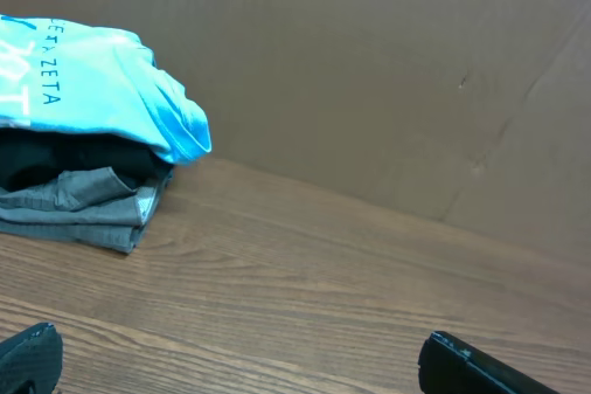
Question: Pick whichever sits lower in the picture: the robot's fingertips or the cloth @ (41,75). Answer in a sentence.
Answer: The robot's fingertips are lower in the picture.

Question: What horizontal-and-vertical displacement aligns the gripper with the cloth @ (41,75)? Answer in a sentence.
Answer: The move is 184mm to the left and 32mm up.

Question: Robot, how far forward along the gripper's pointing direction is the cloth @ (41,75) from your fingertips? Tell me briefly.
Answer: Still 291mm.

